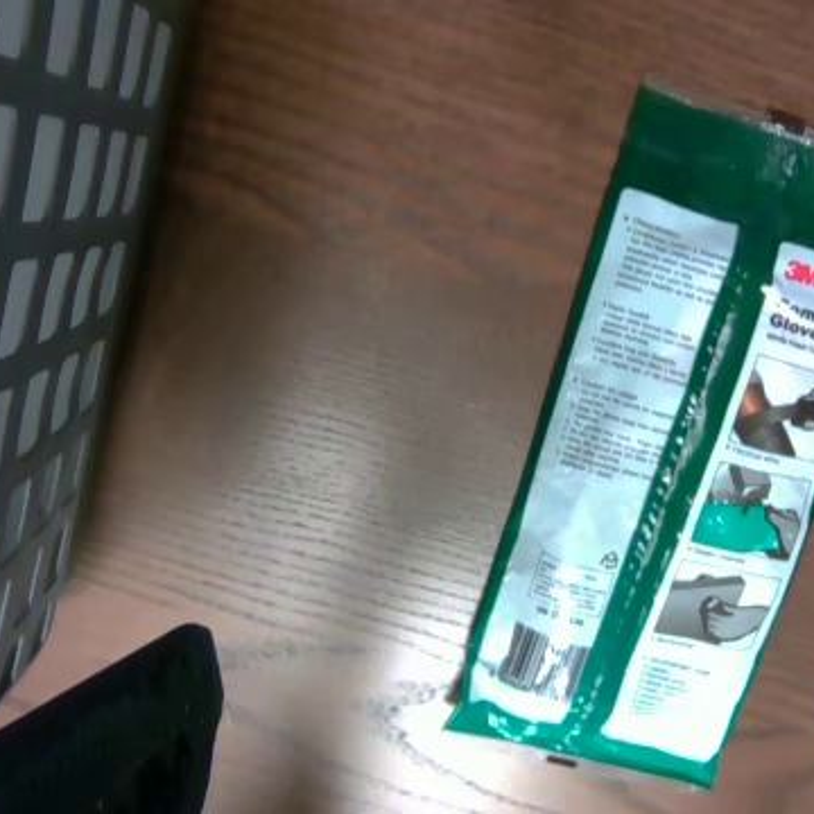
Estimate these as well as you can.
Question: If the barcode were dragged vertically to the bottom of the photo, would the bottom-right quarter contain it?
Answer: Yes.

Question: If the camera rolled a half turn around its lens axis, which side of the image would the barcode be on, right or left?
Answer: Left.

